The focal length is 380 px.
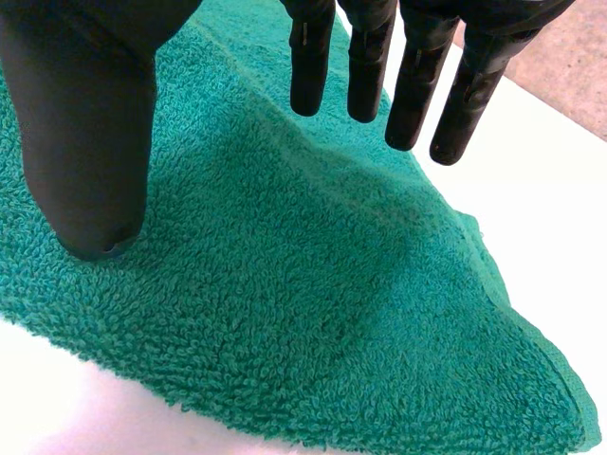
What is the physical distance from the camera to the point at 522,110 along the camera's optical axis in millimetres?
469

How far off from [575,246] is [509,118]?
22.1cm

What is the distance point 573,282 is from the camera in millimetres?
223

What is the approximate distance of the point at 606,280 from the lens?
0.767 feet

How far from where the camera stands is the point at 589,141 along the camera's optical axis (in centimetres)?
49.1

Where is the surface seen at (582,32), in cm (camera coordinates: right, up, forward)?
(39.8, 27.0, 52.2)

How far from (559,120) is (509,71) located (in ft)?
0.44

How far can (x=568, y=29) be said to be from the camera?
1.740 ft

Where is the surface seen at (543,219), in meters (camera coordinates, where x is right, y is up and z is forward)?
(0.172, 0.004, 0.261)

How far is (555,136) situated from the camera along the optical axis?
0.43 metres

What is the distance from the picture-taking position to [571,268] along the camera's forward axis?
231 millimetres

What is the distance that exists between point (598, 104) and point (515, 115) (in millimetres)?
207

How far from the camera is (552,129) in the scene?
45.6cm

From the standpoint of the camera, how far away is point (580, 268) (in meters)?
0.23

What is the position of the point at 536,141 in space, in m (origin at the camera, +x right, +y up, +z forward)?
(0.248, 0.087, 0.388)
